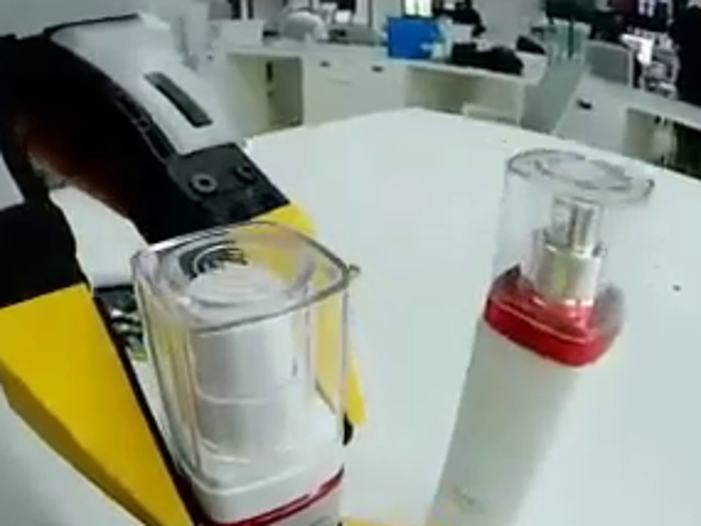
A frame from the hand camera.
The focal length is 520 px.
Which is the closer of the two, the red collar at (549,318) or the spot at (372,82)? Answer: Of the red collar at (549,318) and the spot at (372,82), the shallower in depth is the red collar at (549,318).
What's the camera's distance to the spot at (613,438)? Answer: The distance from the camera to the spot at (613,438) is 0.265 metres.
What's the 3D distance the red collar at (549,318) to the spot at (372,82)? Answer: In the real scene, the red collar at (549,318) and the spot at (372,82) are separated by 2.842 metres, point to point.
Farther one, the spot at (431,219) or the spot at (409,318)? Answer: Of the spot at (431,219) and the spot at (409,318), the one with the larger depth is the spot at (431,219).
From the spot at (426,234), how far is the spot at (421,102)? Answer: As the crow flies, the spot at (426,234) to the spot at (421,102) is 2.426 metres.
